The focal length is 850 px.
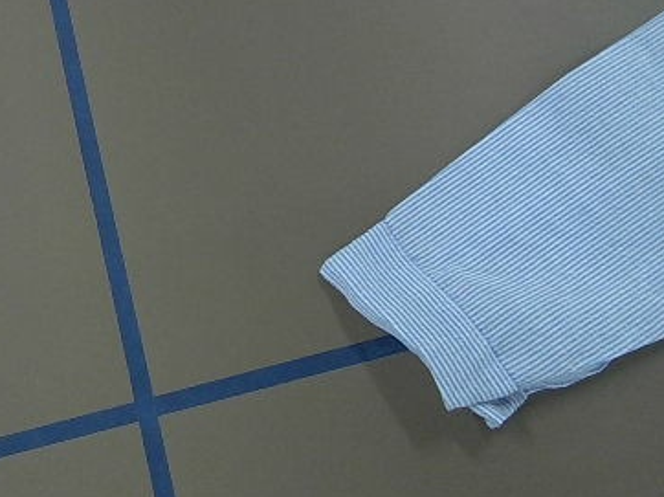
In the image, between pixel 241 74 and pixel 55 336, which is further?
pixel 241 74

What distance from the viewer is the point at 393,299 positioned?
43.1 centimetres

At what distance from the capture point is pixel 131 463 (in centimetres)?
42.4

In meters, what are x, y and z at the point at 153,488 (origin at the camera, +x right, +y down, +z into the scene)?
(-0.088, 0.119, 0.422)

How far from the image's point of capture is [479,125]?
462 mm

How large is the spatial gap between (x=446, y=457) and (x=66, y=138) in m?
0.259

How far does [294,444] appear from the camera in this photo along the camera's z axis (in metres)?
0.427

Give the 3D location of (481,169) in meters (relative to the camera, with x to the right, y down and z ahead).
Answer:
(0.077, -0.041, 0.454)

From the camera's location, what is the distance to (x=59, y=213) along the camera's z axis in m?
0.448

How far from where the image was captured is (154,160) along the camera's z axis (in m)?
0.454

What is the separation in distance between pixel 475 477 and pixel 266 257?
0.485ft

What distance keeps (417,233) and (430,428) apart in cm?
9.7

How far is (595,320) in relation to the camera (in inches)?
17.15

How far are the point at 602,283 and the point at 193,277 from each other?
20.6cm

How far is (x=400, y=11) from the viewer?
18.64 inches

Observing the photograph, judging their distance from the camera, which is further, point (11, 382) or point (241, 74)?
point (241, 74)

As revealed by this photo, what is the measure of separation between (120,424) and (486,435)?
0.181 metres

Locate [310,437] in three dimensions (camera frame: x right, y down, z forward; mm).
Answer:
(-11, 93, 428)

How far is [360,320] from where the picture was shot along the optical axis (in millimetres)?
439

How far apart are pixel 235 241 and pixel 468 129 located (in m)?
0.137

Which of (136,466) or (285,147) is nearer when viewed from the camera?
(136,466)
